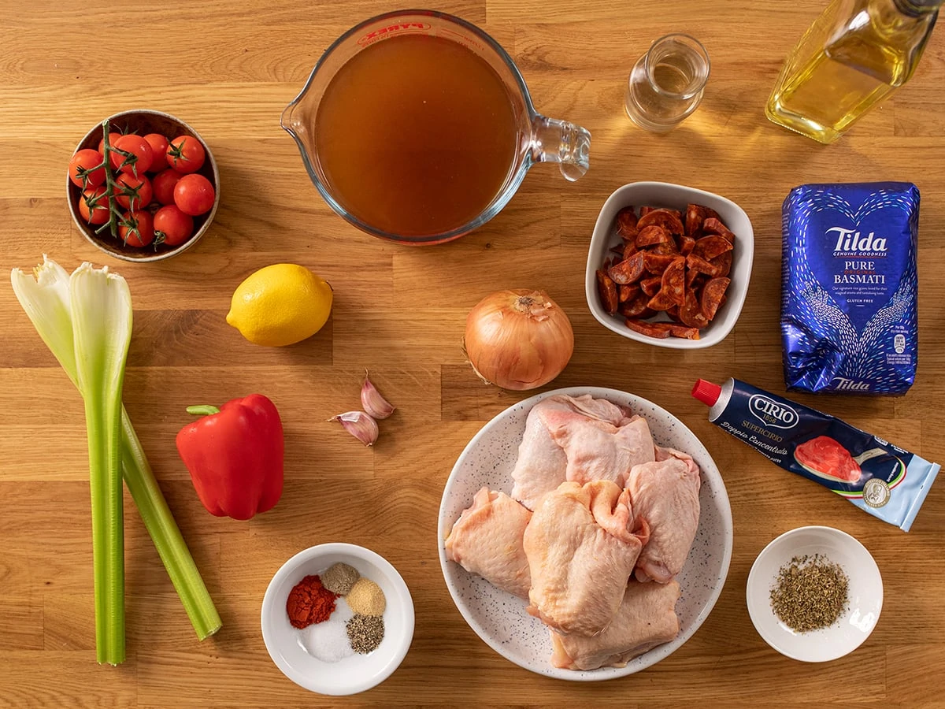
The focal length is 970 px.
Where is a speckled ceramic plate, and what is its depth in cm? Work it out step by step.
Position in the image: (509, 610)
Edges: (441, 548), (731, 528)
Span in pixels = √((731 − 441)² + (548 − 528)²) = 291 px
True span ≈ 20.4 cm
Distance from the camera = focal length × true span / span in pixels = 970 × 20.4 / 291 = 68.0 cm
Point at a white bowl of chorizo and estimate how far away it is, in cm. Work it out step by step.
Position in the image: (670, 264)
Edges: (589, 252), (750, 277)
Span in pixels = √((750 − 589)² + (277 − 252)²) = 163 px
True span ≈ 11.3 cm
Distance from the camera = focal length × true span / span in pixels = 970 × 11.3 / 163 = 67.2 cm
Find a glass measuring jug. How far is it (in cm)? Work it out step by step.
Position in the image: (424, 127)
Edges: (284, 109), (587, 152)
Span in pixels = √((587 − 284)² + (152 − 109)²) = 306 px
True span ≈ 19.8 cm
Distance from the camera = focal length × true span / span in pixels = 970 × 19.8 / 306 = 62.8 cm
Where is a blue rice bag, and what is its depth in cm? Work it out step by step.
Position in the image: (850, 288)
Edges: (849, 392), (852, 184)
Span in pixels = √((852 − 849)² + (392 − 184)²) = 208 px
True span ≈ 14.5 cm
Distance from the camera = focal length × true span / span in pixels = 970 × 14.5 / 208 = 67.6 cm
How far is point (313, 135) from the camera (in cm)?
63.3
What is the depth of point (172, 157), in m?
0.670
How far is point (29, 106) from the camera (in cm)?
71.5
